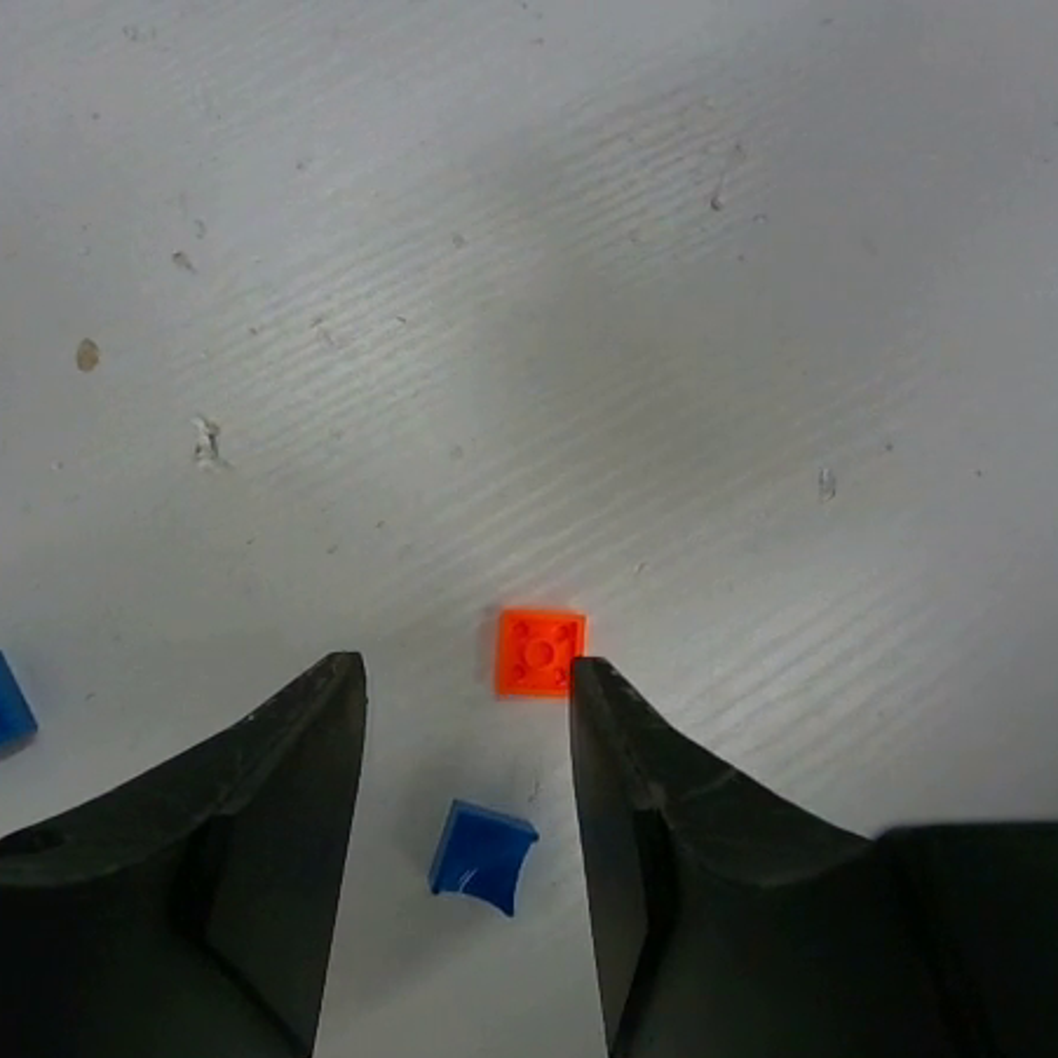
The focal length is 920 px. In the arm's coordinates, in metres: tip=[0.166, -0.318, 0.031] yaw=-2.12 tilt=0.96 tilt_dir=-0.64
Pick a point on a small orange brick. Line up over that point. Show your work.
Small orange brick: at (538, 643)
Where the gripper would land: (467, 670)
Offset right in the picture: about 0.014 m
Offset up in the picture: about 0.005 m
Picture right, in the arm's axes = (cos(yaw), sin(yaw)) = (cos(-2.12), sin(-2.12)) = (-0.522, -0.853)
Picture up, in the arm's axes = (-sin(yaw), cos(yaw)) = (0.853, -0.522)
Move = offset right * picture right + offset up * picture up = 0.014 * (-0.522, -0.853) + 0.005 * (0.853, -0.522) = (-0.003, -0.015) m
New position = tip + move = (0.166, -0.318) + (-0.003, -0.015) = (0.163, -0.333) m
Length of the move = sqrt((-0.003)^2 + (-0.015)^2) = 0.015 m
Lined up before the move (within 0.02 m)? 0.015 < 0.02, so yes
